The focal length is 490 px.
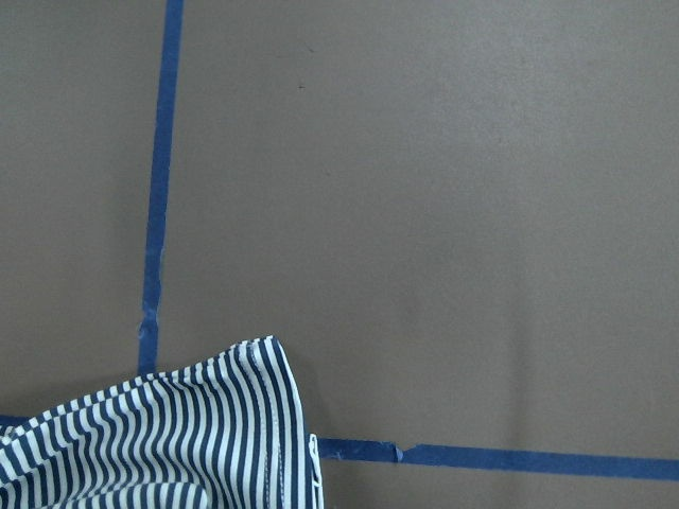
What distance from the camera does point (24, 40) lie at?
10.79 inches

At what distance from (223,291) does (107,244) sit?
0.067 metres

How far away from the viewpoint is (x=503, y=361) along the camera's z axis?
23.9 centimetres

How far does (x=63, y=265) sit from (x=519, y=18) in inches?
10.82

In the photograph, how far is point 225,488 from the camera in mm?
228

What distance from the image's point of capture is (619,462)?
0.231m

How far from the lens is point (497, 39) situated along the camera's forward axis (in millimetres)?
260

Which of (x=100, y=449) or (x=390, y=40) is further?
(x=390, y=40)

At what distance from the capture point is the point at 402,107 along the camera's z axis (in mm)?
257

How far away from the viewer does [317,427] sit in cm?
24.0

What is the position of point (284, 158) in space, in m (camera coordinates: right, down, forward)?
(-0.029, -0.050, 0.258)

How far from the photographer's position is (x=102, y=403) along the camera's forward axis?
0.779 feet

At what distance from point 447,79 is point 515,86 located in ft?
0.116

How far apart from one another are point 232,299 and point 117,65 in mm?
145

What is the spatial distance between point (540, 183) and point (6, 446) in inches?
11.49

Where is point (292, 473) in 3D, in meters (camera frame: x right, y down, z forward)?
(-0.022, 0.101, 0.223)

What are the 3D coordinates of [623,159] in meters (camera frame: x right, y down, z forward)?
(0.143, -0.047, 0.249)

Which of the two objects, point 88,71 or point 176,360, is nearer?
point 176,360

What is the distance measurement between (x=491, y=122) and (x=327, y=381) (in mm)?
157

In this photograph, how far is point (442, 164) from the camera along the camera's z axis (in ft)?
0.828

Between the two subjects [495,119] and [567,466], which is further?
[495,119]
